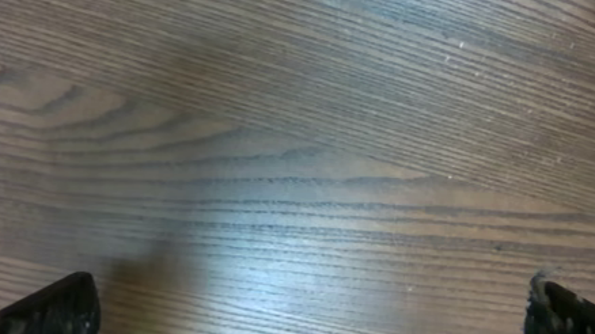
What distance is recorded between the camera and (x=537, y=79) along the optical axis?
24.8cm

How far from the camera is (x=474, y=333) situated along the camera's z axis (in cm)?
31.2

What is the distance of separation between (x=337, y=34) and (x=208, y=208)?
5.15 inches

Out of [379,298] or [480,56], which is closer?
[480,56]

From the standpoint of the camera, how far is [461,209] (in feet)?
0.912

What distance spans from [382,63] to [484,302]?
0.181 meters

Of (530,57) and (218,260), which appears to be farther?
(218,260)

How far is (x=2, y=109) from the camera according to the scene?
256mm

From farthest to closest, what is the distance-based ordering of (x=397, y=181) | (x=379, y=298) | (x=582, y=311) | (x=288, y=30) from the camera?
(x=379, y=298) > (x=397, y=181) > (x=288, y=30) > (x=582, y=311)

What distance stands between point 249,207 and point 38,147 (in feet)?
0.420

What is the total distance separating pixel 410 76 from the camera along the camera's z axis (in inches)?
9.79

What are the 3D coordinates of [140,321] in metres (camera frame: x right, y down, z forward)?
(-0.106, 0.104, 0.307)

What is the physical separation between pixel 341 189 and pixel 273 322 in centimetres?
10.8

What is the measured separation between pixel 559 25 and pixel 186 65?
21.1 centimetres

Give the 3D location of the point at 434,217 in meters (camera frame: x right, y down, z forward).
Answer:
(0.087, 0.032, 0.280)

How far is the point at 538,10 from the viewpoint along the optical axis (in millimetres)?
235

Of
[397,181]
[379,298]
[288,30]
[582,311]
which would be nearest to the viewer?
[582,311]

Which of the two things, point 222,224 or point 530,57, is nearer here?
point 530,57

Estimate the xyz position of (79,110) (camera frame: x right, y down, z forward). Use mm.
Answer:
(-125, -33, 256)

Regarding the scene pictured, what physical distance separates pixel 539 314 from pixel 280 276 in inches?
8.59

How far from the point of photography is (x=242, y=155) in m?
0.266

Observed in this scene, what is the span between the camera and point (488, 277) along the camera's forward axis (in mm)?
295

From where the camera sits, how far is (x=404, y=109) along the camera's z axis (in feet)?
0.838
